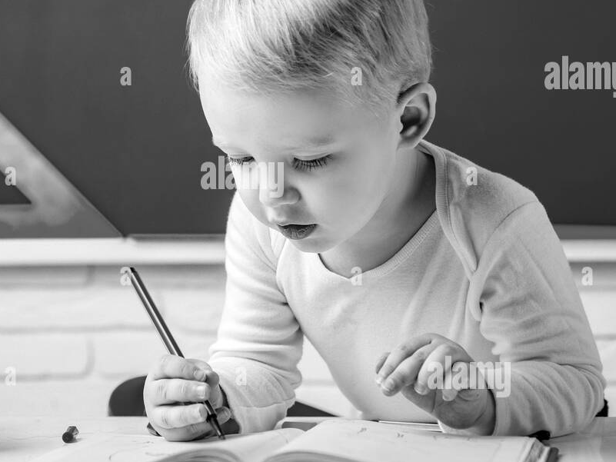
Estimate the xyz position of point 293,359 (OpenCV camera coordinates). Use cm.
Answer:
(-1, 12, 88)

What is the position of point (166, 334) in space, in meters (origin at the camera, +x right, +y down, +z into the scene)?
(-0.10, 0.07, 0.69)

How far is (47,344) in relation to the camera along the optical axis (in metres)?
1.32

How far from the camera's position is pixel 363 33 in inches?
25.7

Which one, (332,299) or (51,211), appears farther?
(51,211)

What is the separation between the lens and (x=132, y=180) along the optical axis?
1289 mm

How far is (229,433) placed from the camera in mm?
703

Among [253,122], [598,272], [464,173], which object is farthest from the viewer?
[598,272]

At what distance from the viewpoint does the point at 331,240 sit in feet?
2.30

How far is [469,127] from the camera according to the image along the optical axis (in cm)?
128

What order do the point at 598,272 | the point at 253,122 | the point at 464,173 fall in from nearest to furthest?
1. the point at 253,122
2. the point at 464,173
3. the point at 598,272

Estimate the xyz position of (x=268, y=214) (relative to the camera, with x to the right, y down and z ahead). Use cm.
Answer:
(-3, -1, 67)

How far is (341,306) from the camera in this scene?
0.86 metres

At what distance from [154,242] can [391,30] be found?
0.67 metres

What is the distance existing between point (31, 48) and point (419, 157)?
68cm

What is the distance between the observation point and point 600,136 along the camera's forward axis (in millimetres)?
1271

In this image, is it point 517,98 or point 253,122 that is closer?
point 253,122

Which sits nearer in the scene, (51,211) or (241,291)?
(241,291)

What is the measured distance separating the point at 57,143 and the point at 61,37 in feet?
0.48

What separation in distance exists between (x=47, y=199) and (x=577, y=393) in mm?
802

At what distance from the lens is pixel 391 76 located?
26.9 inches

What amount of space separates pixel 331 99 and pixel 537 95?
2.32ft
